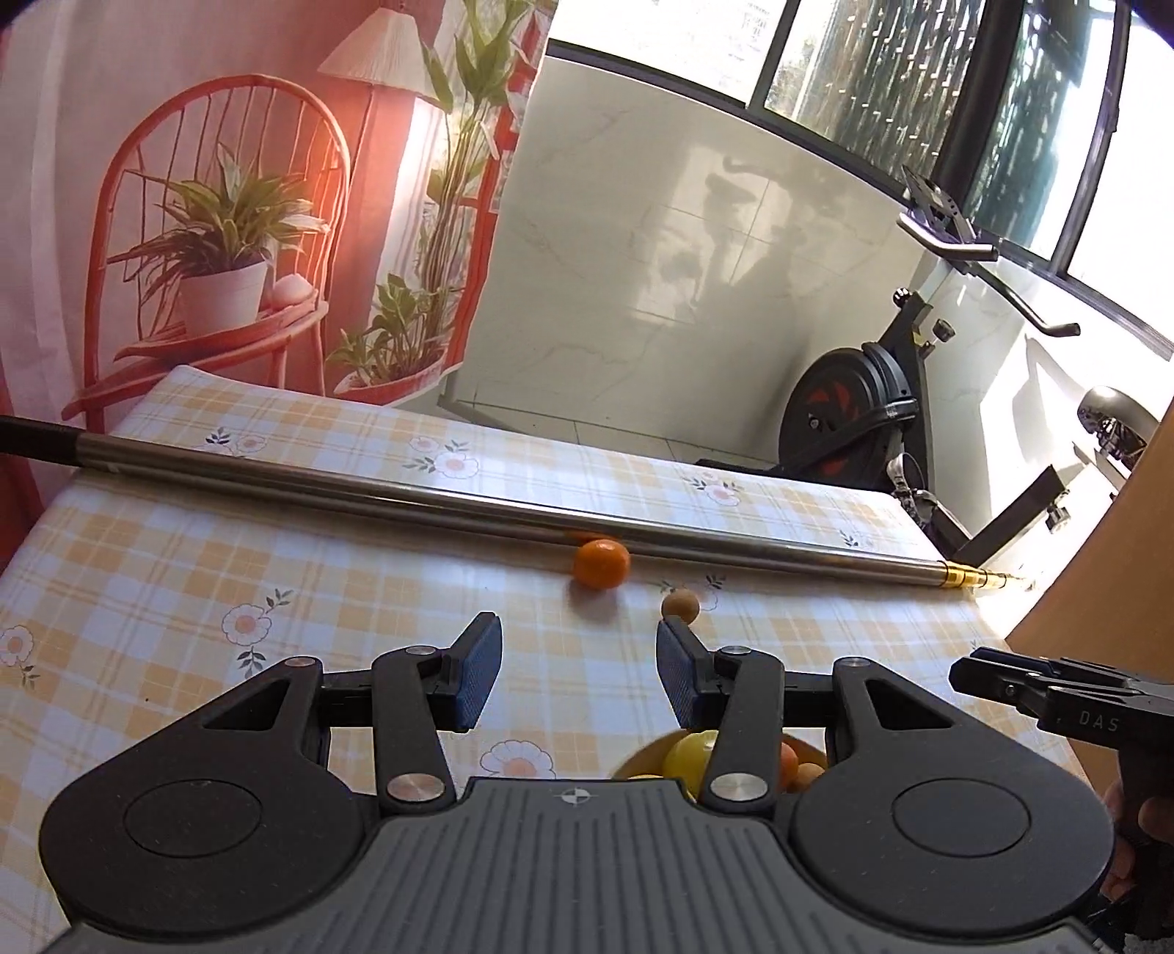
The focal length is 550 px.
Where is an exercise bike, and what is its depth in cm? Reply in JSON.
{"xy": [858, 409], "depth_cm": 122.8}
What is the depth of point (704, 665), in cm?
11.0
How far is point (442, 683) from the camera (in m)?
0.101
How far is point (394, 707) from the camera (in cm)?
8.1
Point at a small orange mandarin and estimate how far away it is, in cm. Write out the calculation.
Pixel: (601, 561)
Edge pixels: (574, 559), (629, 569)
Size in the image = √((629 - 574)² + (569 - 559)²) = 56 px
Real size ≈ 3.9 cm
Depth = focal length · real size / size in the image = 550 · 3.9 / 56 = 38.3 cm
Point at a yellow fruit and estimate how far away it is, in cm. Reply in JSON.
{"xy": [687, 759], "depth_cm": 24.6}
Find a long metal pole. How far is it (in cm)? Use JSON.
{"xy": [242, 485], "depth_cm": 34.1}
